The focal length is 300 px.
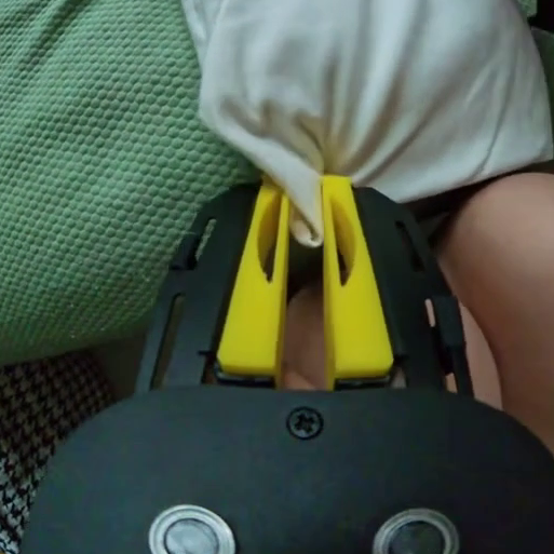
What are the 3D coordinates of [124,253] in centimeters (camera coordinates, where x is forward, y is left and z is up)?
(19.4, 10.3, 1.1)

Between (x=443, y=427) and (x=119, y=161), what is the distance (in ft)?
0.683

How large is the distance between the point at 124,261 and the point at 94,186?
5.4 centimetres

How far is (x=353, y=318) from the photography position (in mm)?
76

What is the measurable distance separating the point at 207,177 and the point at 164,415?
5.78 inches

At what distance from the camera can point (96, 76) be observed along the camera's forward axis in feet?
0.504

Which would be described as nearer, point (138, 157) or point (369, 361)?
point (369, 361)

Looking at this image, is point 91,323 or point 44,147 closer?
point 44,147

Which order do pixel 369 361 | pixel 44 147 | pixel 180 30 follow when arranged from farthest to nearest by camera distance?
pixel 44 147 > pixel 180 30 > pixel 369 361

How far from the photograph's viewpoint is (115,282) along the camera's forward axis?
0.675ft

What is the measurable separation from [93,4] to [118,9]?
2.5 cm

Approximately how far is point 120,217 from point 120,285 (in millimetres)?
51

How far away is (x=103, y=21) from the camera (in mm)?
143

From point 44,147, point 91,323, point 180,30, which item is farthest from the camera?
point 91,323

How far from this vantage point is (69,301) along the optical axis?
0.689 feet

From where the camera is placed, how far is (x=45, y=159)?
0.561 ft

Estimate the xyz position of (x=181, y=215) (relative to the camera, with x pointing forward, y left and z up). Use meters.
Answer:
(0.184, 0.060, 0.036)

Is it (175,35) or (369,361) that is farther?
(175,35)

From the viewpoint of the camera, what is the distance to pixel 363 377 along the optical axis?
0.070 metres

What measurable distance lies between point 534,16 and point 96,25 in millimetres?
337

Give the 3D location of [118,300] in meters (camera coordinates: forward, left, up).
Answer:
(0.216, 0.118, -0.023)

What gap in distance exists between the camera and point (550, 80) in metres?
0.144

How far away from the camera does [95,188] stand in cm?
17.9
